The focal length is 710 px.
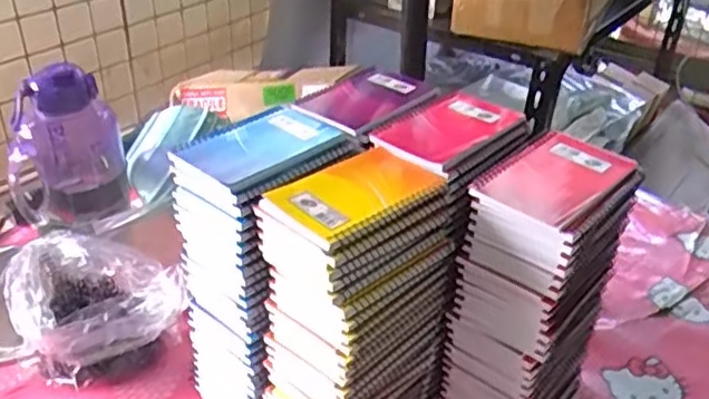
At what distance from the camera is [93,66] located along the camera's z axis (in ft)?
3.52

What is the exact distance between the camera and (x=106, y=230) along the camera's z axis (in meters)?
0.89

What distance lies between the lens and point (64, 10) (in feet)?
3.23

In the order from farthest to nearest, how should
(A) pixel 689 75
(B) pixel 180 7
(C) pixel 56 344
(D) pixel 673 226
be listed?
(A) pixel 689 75 > (B) pixel 180 7 > (D) pixel 673 226 > (C) pixel 56 344

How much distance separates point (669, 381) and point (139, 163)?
70.4 centimetres

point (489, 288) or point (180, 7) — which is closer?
point (489, 288)

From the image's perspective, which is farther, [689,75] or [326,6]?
[689,75]

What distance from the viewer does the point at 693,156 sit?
5.647 ft

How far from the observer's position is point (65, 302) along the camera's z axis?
0.76 meters

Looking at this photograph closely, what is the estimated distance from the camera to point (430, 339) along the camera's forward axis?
0.65 meters

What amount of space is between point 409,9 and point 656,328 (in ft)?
1.66

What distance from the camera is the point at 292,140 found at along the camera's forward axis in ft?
2.03

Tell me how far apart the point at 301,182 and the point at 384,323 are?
0.433 feet

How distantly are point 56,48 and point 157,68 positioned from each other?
19.1cm

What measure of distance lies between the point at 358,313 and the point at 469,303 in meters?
0.13

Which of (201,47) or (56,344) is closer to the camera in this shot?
(56,344)

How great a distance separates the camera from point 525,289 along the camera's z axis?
569 millimetres

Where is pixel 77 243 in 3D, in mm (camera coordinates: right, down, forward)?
(-301, 48, 770)

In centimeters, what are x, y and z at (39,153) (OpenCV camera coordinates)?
(-38.6, -5.7, 86.9)

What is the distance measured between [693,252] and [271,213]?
660 mm

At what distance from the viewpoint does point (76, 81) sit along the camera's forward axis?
847 millimetres

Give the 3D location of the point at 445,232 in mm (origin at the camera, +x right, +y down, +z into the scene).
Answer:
(78, 28, 607)

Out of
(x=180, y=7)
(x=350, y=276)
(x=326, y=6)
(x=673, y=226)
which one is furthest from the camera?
(x=326, y=6)
